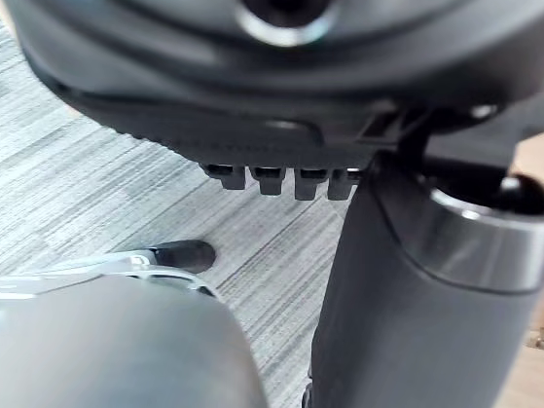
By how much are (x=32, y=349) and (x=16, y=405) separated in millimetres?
44

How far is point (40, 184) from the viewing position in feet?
1.817

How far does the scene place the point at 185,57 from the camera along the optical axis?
0.141ft

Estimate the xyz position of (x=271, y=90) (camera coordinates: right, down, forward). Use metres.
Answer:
(0.000, -0.017, 0.045)

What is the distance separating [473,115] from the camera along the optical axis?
4.4 cm

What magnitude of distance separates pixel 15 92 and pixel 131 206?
292 mm

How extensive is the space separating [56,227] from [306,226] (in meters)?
0.469

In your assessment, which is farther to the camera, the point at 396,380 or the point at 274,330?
the point at 274,330

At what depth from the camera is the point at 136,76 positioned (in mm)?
46

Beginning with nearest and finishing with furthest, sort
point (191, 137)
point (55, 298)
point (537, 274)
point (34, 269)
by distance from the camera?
point (537, 274)
point (191, 137)
point (55, 298)
point (34, 269)

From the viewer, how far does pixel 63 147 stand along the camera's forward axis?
57.2 centimetres

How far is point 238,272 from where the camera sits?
0.597 metres

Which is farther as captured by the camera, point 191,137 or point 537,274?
point 191,137

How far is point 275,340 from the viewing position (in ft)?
1.939

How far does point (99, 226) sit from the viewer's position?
22.05 inches

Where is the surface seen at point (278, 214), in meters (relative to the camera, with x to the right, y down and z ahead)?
(0.015, 0.024, 0.635)

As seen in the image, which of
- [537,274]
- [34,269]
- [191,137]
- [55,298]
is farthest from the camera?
[34,269]

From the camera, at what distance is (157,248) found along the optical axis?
54.7 centimetres

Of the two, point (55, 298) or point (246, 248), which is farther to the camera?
point (246, 248)

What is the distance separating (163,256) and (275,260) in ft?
0.720

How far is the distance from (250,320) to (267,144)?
580mm

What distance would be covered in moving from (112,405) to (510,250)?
5.09 inches

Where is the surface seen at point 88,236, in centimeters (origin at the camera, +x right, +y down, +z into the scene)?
(-33.3, 5.9, 55.4)
